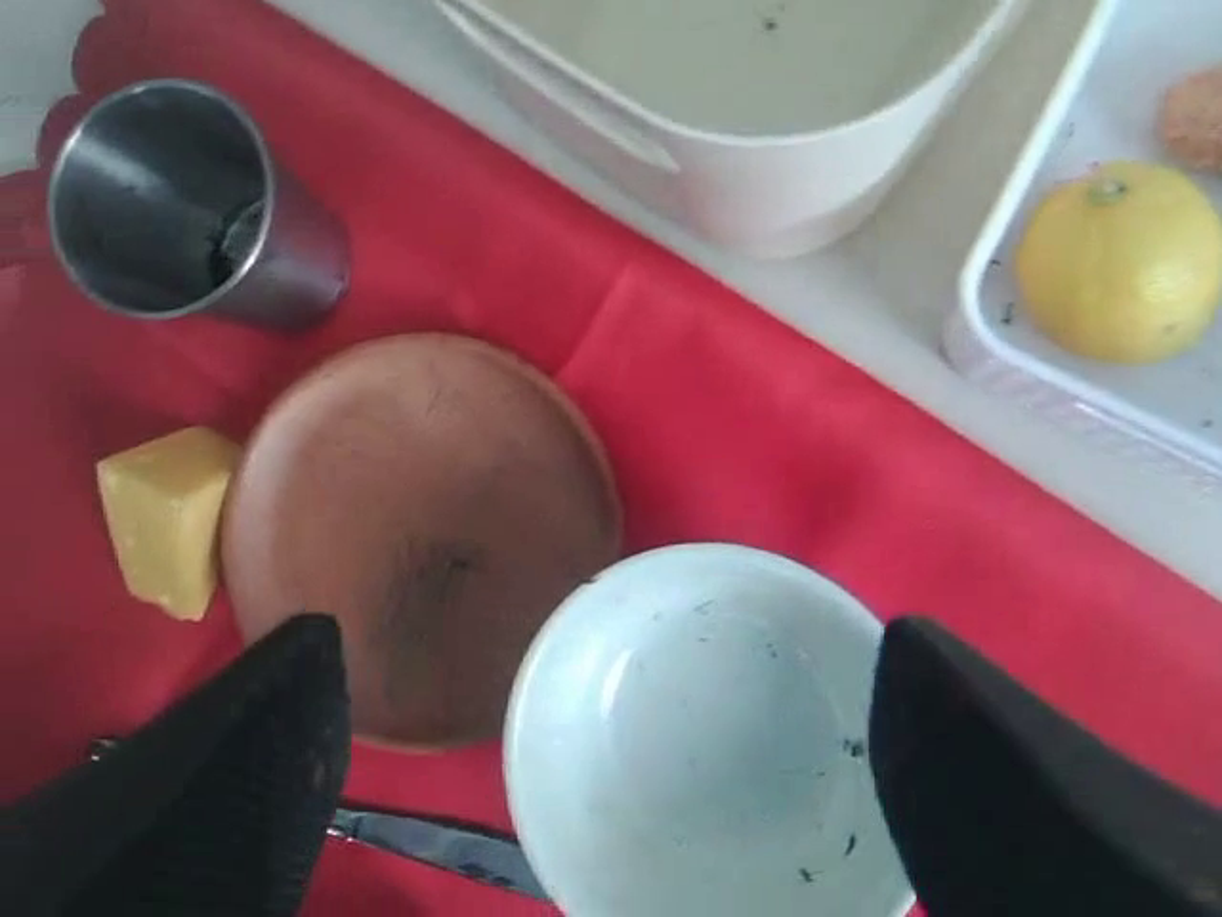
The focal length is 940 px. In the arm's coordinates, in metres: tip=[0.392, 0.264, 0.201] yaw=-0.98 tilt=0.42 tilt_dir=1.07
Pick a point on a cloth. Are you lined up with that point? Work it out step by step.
Cloth: pixel (745, 434)
Where the gripper would land: (714, 543)
Error right in the image: about 0.006 m
Error up in the image: about 0.033 m
Image right, in the arm's axes = (cos(yaw), sin(yaw)) = (cos(-0.98), sin(-0.98)) = (0.557, -0.830)
Image up, in the arm's axes = (-sin(yaw), cos(yaw)) = (0.830, 0.557)
Move = error right * image right + error up * image up = 0.006 * (0.557, -0.830) + 0.033 * (0.830, 0.557) = (0.031, 0.013) m
Target = tip + move = (0.392, 0.264) + (0.031, 0.013) = (0.423, 0.277) m
Length of the move = sqrt(0.031^2 + 0.013^2) = 0.034 m
Lined up (within 0.02 m)? 0.034 >= 0.02, so no
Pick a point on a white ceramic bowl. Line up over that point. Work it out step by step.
White ceramic bowl: pixel (690, 768)
Where the gripper would land: (714, 543)
Error right in the image: about -0.010 m
Error up in the image: about -0.081 m
Image right, in the arm's axes = (cos(yaw), sin(yaw)) = (cos(-0.98), sin(-0.98)) = (0.557, -0.830)
Image up, in the arm's axes = (-sin(yaw), cos(yaw)) = (0.830, 0.557)
Move = error right * image right + error up * image up = -0.010 * (0.557, -0.830) + (-0.081) * (0.830, 0.557) = (-0.073, -0.037) m
Target = tip + move = (0.392, 0.264) + (-0.073, -0.037) = (0.319, 0.227) m
Length of the move = sqrt((-0.073)^2 + (-0.037)^2) = 0.082 m
Lined up to begin with (within 0.02 m)? 0.082 >= 0.02, so no
